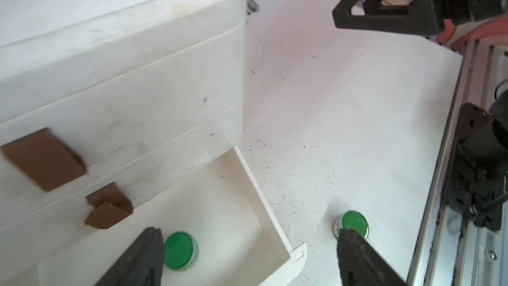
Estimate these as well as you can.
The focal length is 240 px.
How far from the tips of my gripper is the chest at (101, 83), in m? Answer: Around 0.102 m
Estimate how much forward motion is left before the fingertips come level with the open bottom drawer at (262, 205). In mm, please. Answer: Around 116 mm
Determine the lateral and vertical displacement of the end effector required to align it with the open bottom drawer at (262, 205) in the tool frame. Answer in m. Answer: 0.006 m right, then 0.109 m down
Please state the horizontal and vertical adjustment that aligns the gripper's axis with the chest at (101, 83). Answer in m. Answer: 0.078 m left, then 0.045 m up
